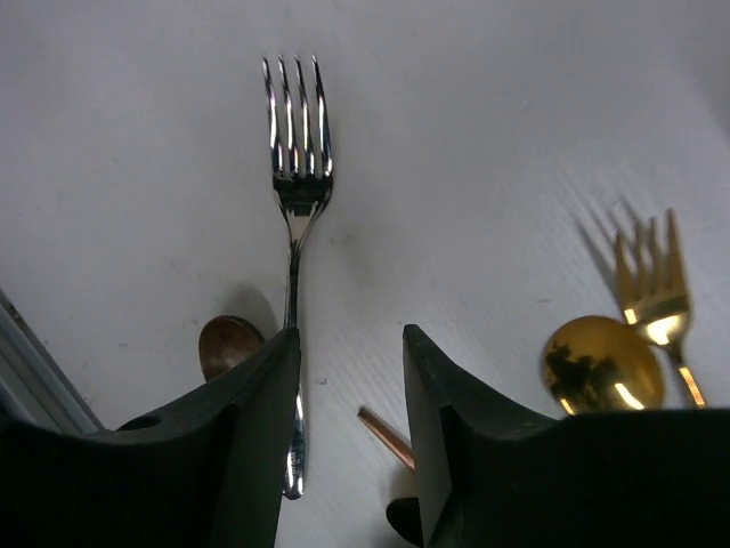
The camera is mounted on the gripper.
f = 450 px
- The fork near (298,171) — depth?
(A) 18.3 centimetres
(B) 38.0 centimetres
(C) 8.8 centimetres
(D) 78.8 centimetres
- (A)
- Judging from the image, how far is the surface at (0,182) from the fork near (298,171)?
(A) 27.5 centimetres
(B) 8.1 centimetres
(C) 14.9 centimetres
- (C)
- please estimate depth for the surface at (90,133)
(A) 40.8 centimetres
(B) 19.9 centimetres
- (B)
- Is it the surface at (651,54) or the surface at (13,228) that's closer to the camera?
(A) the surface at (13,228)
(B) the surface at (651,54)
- (B)
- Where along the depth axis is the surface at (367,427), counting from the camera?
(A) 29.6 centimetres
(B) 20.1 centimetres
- (B)
